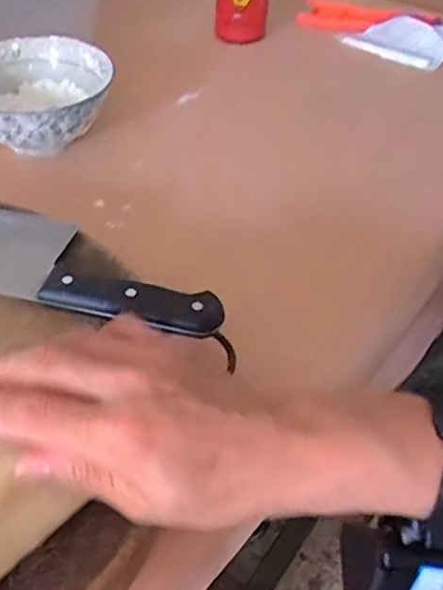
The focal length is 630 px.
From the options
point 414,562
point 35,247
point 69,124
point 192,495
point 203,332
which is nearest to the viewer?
point 192,495

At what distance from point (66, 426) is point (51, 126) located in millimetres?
368

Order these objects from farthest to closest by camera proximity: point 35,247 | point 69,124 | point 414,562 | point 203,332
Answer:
point 69,124 > point 35,247 > point 203,332 > point 414,562

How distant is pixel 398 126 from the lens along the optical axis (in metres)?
0.856

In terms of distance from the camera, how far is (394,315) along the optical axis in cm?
109.2

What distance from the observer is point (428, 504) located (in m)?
0.270

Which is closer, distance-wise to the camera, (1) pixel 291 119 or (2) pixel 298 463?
(2) pixel 298 463

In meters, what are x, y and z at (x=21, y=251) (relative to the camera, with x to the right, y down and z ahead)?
(-0.134, -0.029, 0.414)

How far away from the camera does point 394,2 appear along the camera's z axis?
39.78 inches

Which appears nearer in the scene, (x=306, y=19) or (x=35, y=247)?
(x=35, y=247)

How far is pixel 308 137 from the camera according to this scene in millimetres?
924

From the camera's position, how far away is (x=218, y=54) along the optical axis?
0.787 m

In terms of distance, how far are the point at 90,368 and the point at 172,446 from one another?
0.155 ft

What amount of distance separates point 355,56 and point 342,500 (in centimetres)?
67.4

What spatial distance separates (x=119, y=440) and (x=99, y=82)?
450mm

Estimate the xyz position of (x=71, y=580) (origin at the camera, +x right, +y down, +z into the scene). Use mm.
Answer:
(-67, 128, 270)

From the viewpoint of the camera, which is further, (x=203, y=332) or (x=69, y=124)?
(x=69, y=124)

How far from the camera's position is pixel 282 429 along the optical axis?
0.867ft

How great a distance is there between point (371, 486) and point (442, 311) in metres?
0.843

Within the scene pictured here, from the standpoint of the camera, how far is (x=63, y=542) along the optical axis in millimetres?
282

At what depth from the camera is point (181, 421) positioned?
0.819ft

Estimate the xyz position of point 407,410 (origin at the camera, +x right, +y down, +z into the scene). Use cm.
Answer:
(8.0, 5.1, 28.4)

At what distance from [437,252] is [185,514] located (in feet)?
2.667
